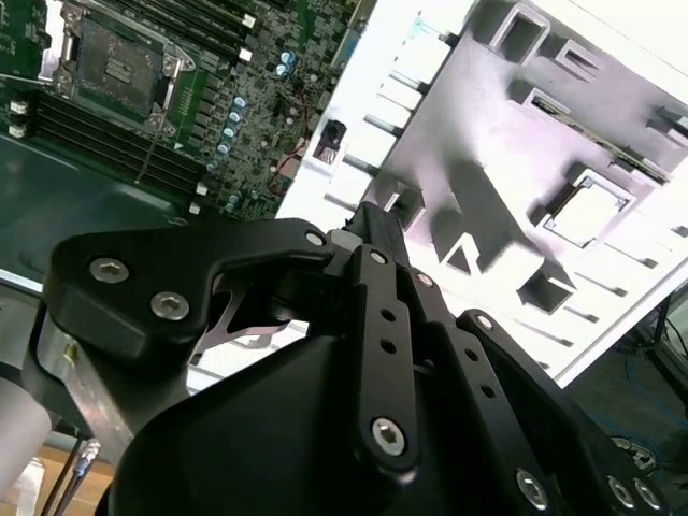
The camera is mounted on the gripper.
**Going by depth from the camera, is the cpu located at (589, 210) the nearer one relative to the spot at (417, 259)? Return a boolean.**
True

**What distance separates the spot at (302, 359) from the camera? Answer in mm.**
Approx. 80 mm

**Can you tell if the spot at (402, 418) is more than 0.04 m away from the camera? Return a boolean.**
True

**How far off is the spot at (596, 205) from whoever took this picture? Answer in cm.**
Approx. 36.2 cm

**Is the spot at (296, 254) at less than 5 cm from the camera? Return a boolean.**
False

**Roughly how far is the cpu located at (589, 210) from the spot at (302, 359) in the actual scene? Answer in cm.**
Approx. 36.5 cm

